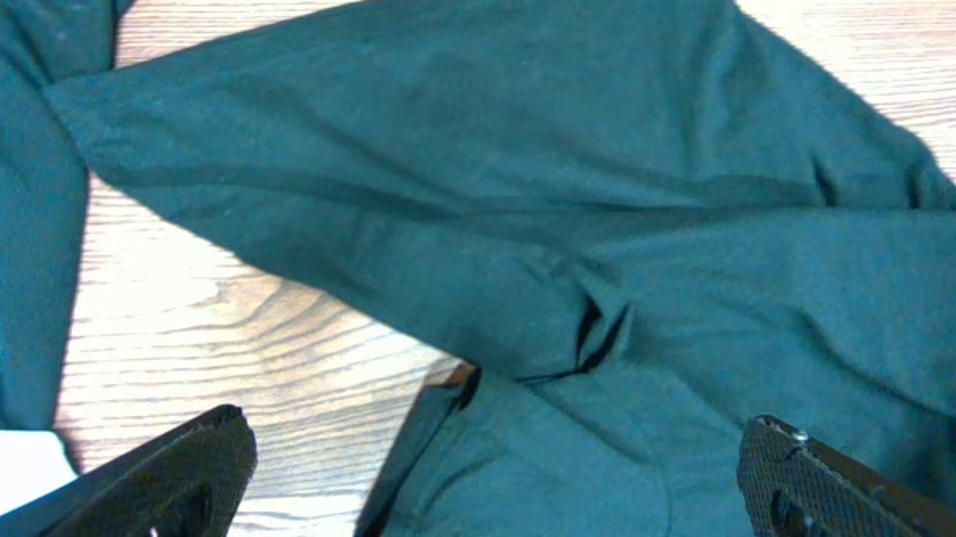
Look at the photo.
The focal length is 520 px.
Query: Which side would I find the dark fabric @ 529,152 on relative to my fingers, left or right?
a) left
b) right
Result: b
Query: how far till the fingertips are even with the dark fabric @ 529,152
a) 102.0cm
b) 23.0cm
c) 10.9cm
d) 48.4cm
Result: b
